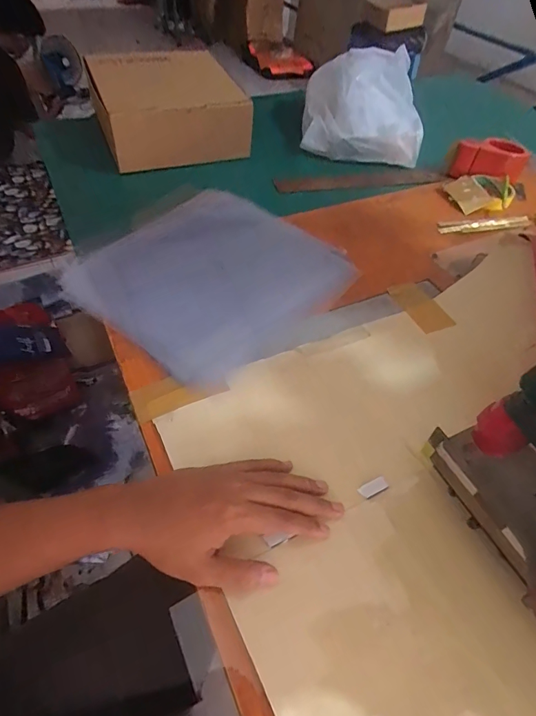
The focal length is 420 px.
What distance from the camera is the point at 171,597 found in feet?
1.701

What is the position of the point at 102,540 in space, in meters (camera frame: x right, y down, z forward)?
(-0.135, 0.149, 0.343)

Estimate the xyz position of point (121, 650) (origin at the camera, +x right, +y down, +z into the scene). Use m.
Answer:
(-0.162, 0.323, 0.465)

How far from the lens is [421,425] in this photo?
1.486 ft

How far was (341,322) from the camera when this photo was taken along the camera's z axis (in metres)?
0.560

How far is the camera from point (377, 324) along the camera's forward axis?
55.8 centimetres

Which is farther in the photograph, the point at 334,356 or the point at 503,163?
the point at 503,163

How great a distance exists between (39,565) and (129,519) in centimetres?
8.4

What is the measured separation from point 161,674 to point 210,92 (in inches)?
47.67

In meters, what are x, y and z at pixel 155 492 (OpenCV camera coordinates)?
(-0.096, 0.114, 0.358)

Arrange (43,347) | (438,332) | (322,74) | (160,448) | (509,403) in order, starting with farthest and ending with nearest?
(43,347), (322,74), (438,332), (160,448), (509,403)

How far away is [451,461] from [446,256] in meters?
0.422

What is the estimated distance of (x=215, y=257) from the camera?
2.378ft

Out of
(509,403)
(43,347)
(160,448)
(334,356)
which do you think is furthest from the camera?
(43,347)

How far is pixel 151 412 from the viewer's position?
448 mm

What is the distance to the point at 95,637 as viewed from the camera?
0.478 meters

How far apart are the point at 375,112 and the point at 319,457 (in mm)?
676

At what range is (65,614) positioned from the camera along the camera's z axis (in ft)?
1.664

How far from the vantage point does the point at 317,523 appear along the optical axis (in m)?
0.372

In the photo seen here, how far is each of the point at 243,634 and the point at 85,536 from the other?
0.147 m

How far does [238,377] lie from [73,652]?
34.9 centimetres

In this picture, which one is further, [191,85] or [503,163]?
[191,85]
